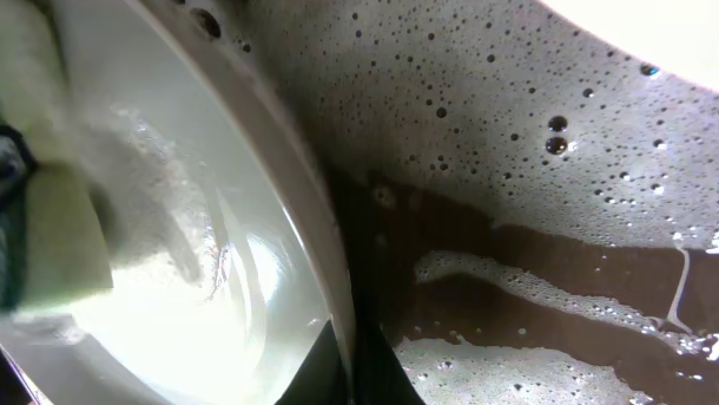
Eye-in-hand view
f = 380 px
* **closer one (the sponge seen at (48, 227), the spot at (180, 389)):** the sponge seen at (48, 227)
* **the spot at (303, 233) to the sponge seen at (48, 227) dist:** 8.5 cm
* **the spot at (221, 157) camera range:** 9.5 cm
